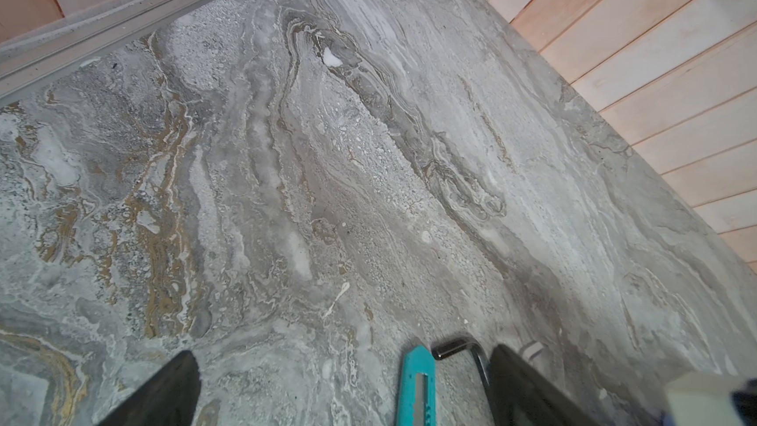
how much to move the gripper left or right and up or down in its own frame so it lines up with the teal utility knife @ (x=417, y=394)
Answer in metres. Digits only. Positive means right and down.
0.053, 0.120
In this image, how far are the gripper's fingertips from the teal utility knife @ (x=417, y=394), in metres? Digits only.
0.145
